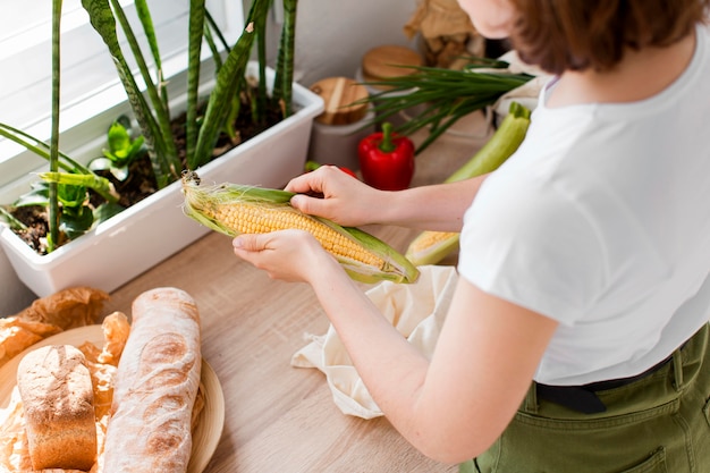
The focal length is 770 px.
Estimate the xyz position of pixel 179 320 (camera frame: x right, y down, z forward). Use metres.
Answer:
(-0.24, 0.11, 1.04)

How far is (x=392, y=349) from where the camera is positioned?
2.42 feet

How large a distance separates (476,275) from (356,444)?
0.52m

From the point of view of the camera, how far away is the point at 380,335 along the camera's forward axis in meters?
0.75

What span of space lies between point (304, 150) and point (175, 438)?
24.5 inches

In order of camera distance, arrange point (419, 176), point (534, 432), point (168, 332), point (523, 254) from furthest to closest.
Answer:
point (419, 176)
point (168, 332)
point (534, 432)
point (523, 254)

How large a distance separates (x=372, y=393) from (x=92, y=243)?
55cm

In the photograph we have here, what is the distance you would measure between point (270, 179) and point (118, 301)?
0.33 metres

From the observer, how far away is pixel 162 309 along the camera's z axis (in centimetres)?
104

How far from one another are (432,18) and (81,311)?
34.0 inches

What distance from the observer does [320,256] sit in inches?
32.8

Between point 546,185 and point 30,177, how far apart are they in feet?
2.98

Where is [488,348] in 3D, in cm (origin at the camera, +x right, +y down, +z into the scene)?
(10, 9, 59)

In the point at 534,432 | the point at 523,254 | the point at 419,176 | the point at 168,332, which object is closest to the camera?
the point at 523,254

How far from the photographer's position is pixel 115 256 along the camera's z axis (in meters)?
1.17

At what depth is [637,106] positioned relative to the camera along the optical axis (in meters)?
0.56

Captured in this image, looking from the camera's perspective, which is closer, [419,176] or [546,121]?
[546,121]

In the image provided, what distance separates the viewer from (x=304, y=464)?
3.26ft

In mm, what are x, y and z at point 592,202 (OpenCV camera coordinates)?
(168, -24, 545)

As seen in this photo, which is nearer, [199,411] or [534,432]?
[534,432]

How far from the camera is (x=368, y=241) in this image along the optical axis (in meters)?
1.07

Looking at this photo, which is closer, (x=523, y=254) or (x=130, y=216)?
(x=523, y=254)

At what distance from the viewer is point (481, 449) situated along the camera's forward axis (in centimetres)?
68
